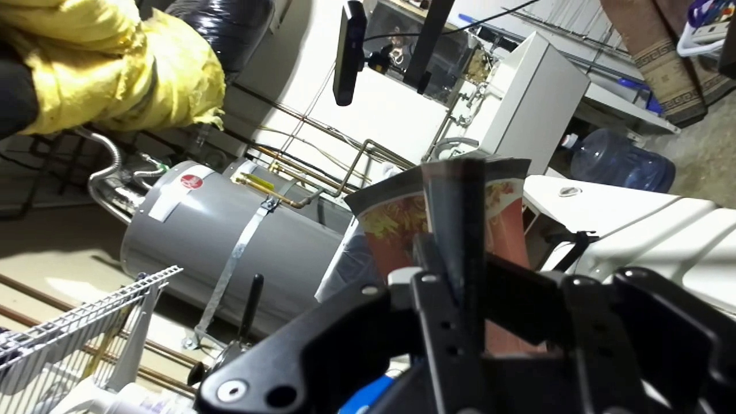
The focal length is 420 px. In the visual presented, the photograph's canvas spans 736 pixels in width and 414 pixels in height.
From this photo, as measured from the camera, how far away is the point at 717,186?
56.41 inches

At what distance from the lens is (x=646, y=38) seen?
63.34 inches

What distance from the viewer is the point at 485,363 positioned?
0.298 feet

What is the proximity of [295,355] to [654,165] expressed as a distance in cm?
191.4

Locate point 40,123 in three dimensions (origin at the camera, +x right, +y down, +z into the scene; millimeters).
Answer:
(-999, -263, 1277)

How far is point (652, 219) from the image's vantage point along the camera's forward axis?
54.3 centimetres

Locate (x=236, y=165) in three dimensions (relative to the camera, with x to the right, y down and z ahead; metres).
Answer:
(-0.609, -0.201, 1.909)

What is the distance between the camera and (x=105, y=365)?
988mm

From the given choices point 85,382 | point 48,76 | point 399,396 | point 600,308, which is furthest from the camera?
point 48,76

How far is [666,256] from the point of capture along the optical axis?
18.76 inches

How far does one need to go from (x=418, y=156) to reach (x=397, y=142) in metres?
0.147

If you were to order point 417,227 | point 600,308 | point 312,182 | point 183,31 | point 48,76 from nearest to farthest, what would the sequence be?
point 600,308 < point 417,227 < point 48,76 < point 183,31 < point 312,182

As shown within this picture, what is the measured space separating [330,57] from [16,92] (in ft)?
5.115

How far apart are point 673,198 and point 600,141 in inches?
54.07

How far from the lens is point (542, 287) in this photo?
12.3 centimetres

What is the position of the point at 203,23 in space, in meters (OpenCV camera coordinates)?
(-0.716, -0.798, 1.807)

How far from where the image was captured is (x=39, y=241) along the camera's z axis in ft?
5.307

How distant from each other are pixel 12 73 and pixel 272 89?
4.575 feet

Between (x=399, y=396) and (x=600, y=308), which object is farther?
(x=600, y=308)

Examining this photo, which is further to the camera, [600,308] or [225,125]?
[225,125]

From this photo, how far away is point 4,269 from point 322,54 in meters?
1.768

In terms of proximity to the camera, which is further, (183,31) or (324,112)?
(324,112)

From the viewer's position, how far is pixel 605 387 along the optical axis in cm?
7.5
